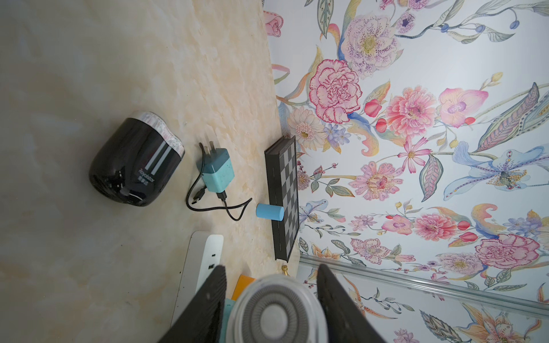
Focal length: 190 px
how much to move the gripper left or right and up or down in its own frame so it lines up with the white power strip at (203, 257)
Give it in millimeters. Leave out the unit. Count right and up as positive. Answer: -84, -111
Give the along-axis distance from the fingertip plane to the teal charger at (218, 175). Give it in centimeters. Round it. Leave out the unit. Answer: 16
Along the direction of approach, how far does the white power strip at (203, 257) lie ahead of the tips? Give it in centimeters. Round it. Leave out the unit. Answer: 10
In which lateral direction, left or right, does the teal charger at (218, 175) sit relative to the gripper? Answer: left
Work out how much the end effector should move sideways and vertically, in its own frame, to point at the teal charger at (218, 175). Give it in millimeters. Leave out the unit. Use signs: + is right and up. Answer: -70, -34
